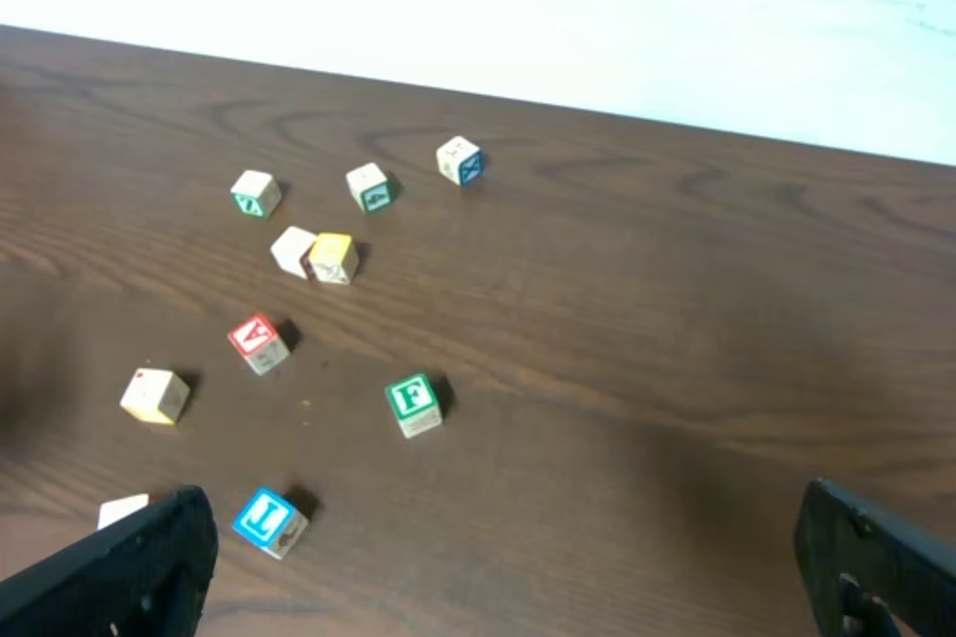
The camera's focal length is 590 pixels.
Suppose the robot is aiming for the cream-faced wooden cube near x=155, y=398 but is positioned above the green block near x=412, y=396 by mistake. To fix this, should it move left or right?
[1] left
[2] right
[1] left
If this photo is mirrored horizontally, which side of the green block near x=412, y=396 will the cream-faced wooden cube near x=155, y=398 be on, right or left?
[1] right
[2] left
[1] right
